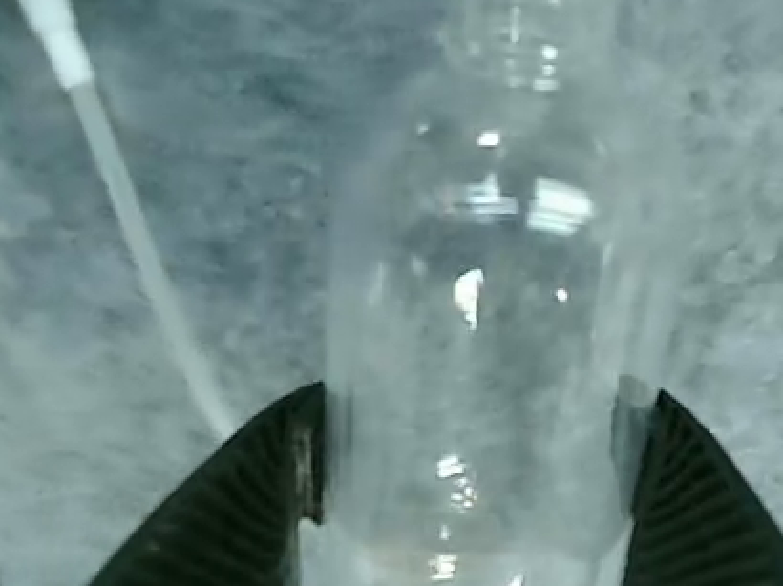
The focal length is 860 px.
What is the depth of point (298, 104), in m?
0.125
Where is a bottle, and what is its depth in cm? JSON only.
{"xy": [486, 283], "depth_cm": 12.4}
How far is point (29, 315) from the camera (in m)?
0.137
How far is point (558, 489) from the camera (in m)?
0.135
